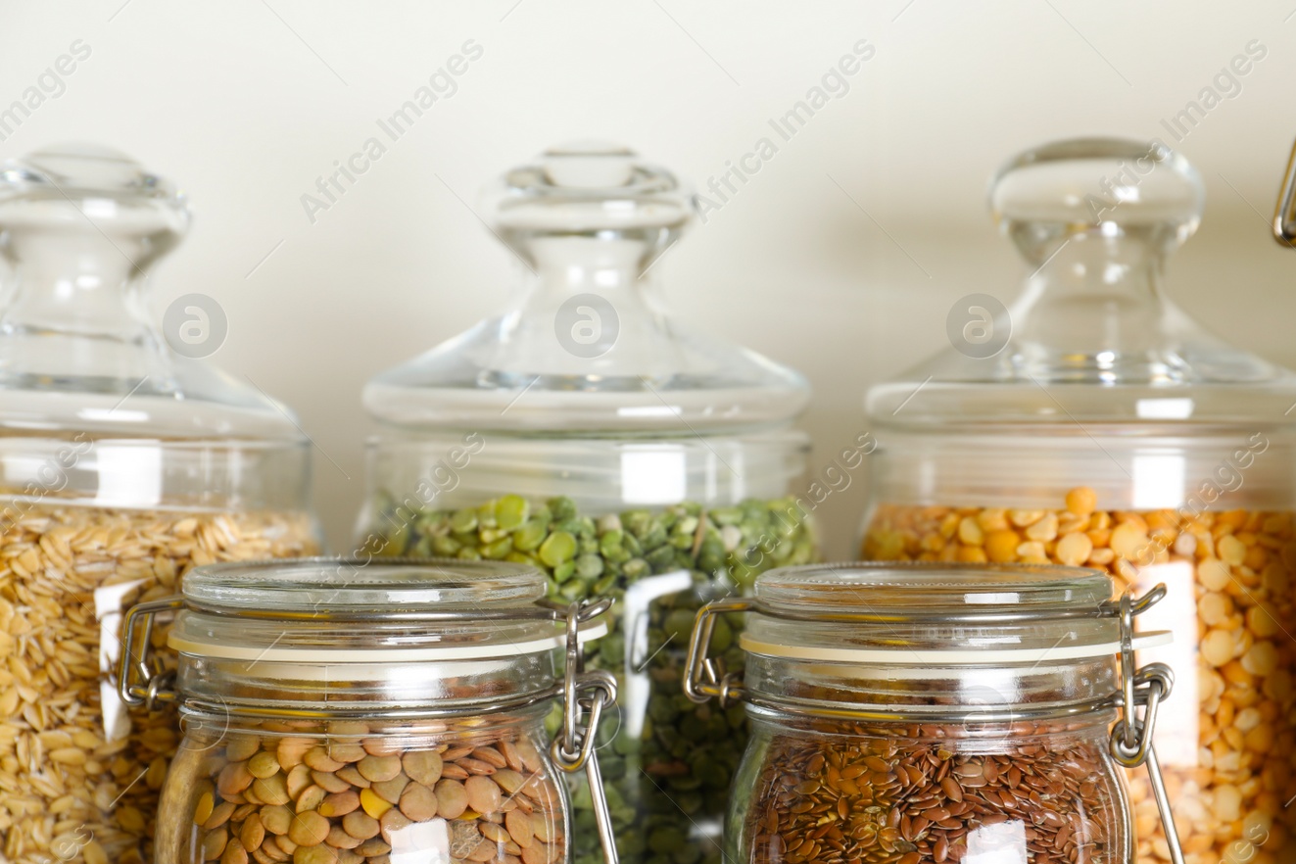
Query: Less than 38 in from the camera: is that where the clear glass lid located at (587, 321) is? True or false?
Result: True
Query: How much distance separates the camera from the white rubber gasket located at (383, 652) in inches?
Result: 17.3
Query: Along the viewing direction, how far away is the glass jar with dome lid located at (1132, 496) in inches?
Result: 19.7
